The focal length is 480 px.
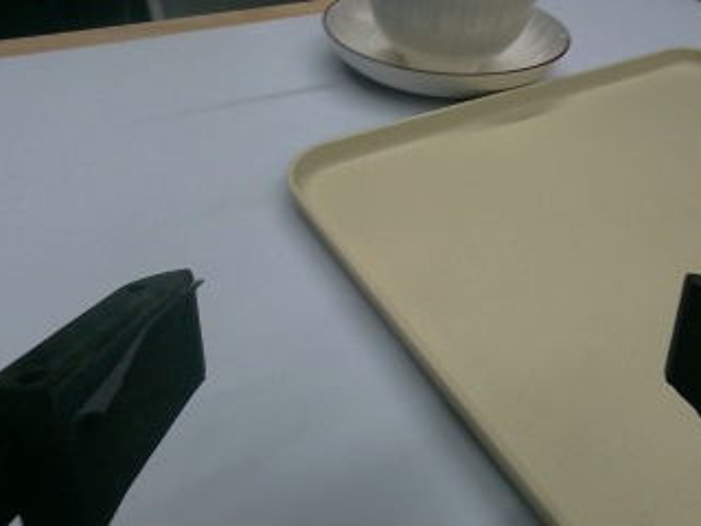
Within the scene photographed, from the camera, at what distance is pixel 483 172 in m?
0.266

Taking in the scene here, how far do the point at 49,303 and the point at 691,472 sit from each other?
252mm

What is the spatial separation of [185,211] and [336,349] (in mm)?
118

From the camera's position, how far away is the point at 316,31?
0.412 metres

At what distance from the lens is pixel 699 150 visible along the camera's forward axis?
0.934ft

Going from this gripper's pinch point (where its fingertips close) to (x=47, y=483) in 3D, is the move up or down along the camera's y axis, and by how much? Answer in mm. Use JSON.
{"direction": "down", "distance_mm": 19}

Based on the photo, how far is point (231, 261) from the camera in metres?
0.221

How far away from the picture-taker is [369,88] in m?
0.339

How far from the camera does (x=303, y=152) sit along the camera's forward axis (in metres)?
0.257

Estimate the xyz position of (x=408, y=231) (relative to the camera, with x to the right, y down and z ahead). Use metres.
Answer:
(0.029, -0.016, 0.232)

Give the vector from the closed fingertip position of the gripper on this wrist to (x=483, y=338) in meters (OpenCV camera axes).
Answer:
(0.035, 0.023, 0.075)

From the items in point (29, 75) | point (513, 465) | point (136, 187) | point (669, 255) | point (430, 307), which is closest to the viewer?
point (513, 465)

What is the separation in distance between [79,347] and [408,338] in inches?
4.85

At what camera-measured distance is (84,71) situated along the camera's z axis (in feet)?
1.159

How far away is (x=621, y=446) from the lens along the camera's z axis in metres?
0.155

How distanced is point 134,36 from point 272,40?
0.141 m

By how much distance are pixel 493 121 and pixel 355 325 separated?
0.184 m

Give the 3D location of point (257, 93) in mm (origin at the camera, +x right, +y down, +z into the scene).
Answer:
(-63, -117, 332)

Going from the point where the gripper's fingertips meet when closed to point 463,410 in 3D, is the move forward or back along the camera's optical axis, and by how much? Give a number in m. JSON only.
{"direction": "forward", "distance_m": 0.044}

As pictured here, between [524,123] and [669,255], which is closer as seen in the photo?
[669,255]

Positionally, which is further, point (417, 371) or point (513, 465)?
point (417, 371)

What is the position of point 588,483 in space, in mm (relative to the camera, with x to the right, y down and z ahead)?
(77, 71, 147)

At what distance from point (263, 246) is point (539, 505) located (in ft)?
0.505

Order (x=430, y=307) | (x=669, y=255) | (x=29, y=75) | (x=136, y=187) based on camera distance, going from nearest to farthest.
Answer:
(x=430, y=307) → (x=669, y=255) → (x=136, y=187) → (x=29, y=75)

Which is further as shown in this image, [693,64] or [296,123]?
[693,64]

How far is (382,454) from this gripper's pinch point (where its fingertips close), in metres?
0.071

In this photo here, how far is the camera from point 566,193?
0.253m
